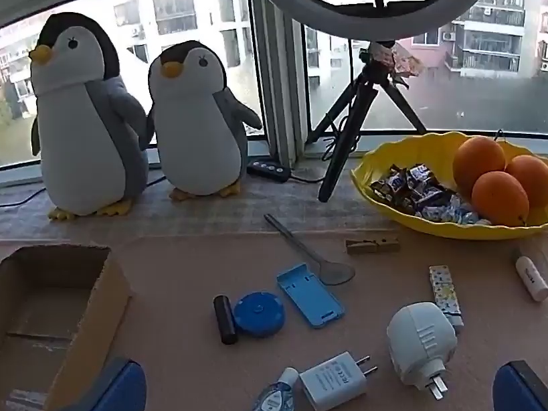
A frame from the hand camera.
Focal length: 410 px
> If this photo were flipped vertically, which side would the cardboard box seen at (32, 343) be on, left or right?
left
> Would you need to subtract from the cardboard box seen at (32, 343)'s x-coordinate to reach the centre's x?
no
